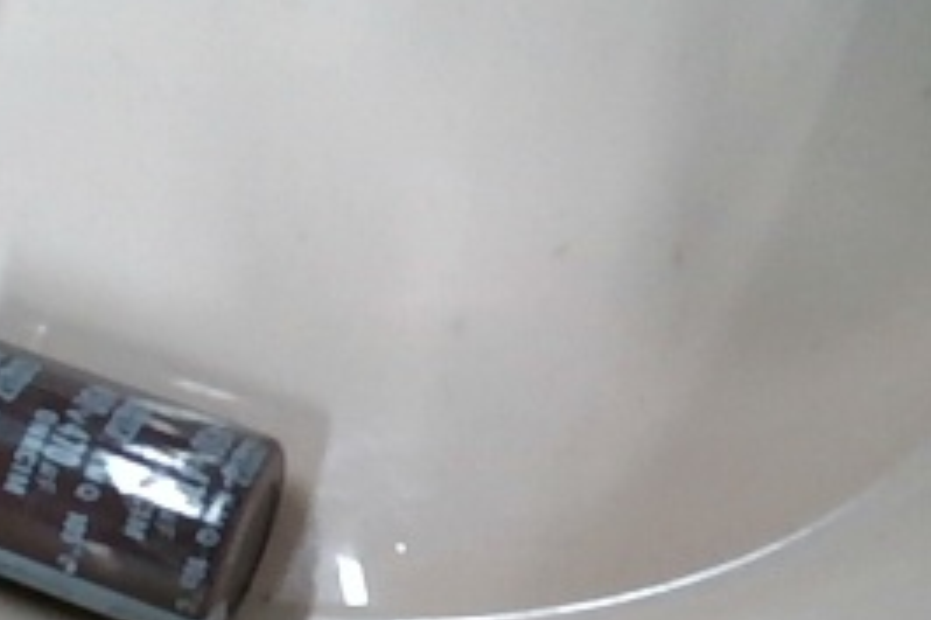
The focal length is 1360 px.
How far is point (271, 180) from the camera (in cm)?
19.8
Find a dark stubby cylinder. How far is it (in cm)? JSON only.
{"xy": [124, 502], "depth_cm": 18.5}
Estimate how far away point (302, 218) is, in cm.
19.8
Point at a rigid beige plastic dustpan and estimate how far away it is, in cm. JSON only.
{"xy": [768, 145], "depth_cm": 18.8}
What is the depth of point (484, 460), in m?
0.196
